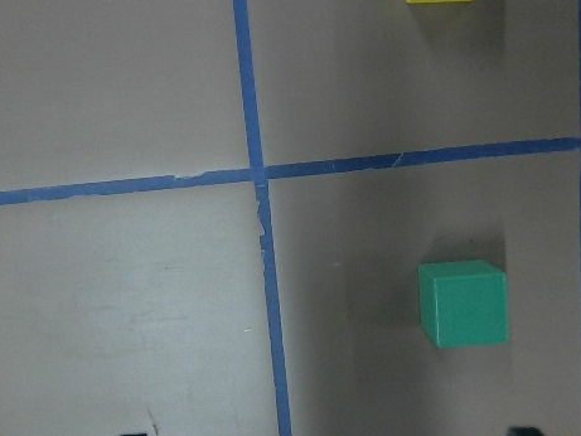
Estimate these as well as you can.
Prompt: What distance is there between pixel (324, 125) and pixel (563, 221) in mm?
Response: 193

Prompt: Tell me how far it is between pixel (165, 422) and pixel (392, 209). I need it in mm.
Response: 244

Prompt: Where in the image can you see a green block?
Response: (464, 304)

